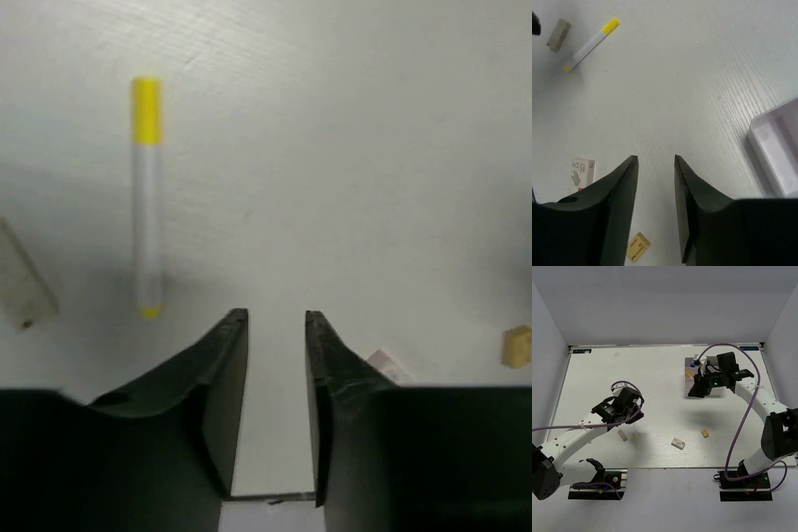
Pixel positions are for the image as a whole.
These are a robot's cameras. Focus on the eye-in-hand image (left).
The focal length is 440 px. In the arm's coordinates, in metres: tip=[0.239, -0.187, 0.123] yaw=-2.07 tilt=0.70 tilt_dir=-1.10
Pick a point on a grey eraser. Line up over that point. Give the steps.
Grey eraser: at (7, 271)
Where the gripper would land: (200, 244)
Gap right in the picture ~ -0.094 m
Gap up in the picture ~ -0.001 m
Picture right, in the arm's axes = (cos(yaw), sin(yaw)) = (cos(-2.07), sin(-2.07)) = (-0.479, -0.878)
Picture up, in the arm's axes = (-sin(yaw), cos(yaw)) = (0.878, -0.479)
Move = gap right * picture right + gap up * picture up = -0.094 * (-0.479, -0.878) + (-0.001) * (0.878, -0.479) = (0.044, 0.083) m
Target = tip + move = (0.239, -0.187) + (0.044, 0.083) = (0.283, -0.104) m
Distance to move = sqrt(0.044**2 + 0.083**2) = 0.094 m
Lined up before the move (within 0.02 m)? 0.094 >= 0.02, so no
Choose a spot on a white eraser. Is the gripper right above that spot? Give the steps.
White eraser: at (389, 364)
Where the gripper would land: (200, 244)
Gap right in the picture ~ 0.134 m
Gap up in the picture ~ -0.107 m
Picture right, in the arm's axes = (cos(yaw), sin(yaw)) = (cos(-2.07), sin(-2.07)) = (-0.479, -0.878)
Picture up, in the arm's axes = (-sin(yaw), cos(yaw)) = (0.878, -0.479)
Move = gap right * picture right + gap up * picture up = 0.134 * (-0.479, -0.878) + (-0.107) * (0.878, -0.479) = (-0.158, -0.066) m
Target = tip + move = (0.239, -0.187) + (-0.158, -0.066) = (0.081, -0.253) m
Distance to move = sqrt((-0.158)**2 + (-0.066)**2) = 0.171 m
Lined up (within 0.02 m)? 0.171 >= 0.02, so no
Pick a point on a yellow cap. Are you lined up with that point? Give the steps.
Yellow cap: at (147, 111)
Where the gripper would land: (200, 244)
Gap right in the picture ~ -0.023 m
Gap up in the picture ~ 0.069 m
Picture right, in the arm's axes = (cos(yaw), sin(yaw)) = (cos(-2.07), sin(-2.07)) = (-0.479, -0.878)
Picture up, in the arm's axes = (-sin(yaw), cos(yaw)) = (0.878, -0.479)
Move = gap right * picture right + gap up * picture up = -0.023 * (-0.479, -0.878) + 0.069 * (0.878, -0.479) = (0.072, -0.013) m
Target = tip + move = (0.239, -0.187) + (0.072, -0.013) = (0.311, -0.200) m
Distance to move = sqrt(0.072**2 + (-0.013)**2) = 0.073 m
Lined up (within 0.02 m)? 0.073 >= 0.02, so no
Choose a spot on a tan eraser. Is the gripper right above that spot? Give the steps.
Tan eraser: at (517, 346)
Where the gripper would land: (200, 244)
Gap right in the picture ~ 0.256 m
Gap up in the picture ~ -0.114 m
Picture right, in the arm's axes = (cos(yaw), sin(yaw)) = (cos(-2.07), sin(-2.07)) = (-0.479, -0.878)
Picture up, in the arm's axes = (-sin(yaw), cos(yaw)) = (0.878, -0.479)
Move = gap right * picture right + gap up * picture up = 0.256 * (-0.479, -0.878) + (-0.114) * (0.878, -0.479) = (-0.223, -0.170) m
Target = tip + move = (0.239, -0.187) + (-0.223, -0.170) = (0.016, -0.357) m
Distance to move = sqrt((-0.223)**2 + (-0.170)**2) = 0.280 m
Lined up (within 0.02 m)? 0.280 >= 0.02, so no
